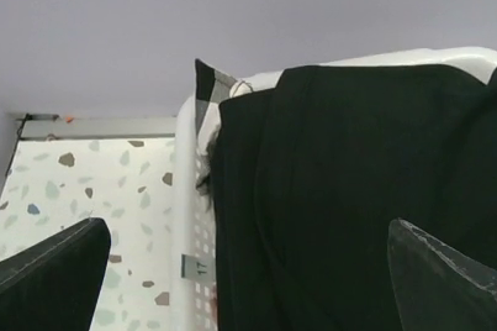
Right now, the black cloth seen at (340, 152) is 0.137m from the gripper tips.
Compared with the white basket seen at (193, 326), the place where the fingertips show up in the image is higher.
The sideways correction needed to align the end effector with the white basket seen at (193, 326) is 0.041m left.
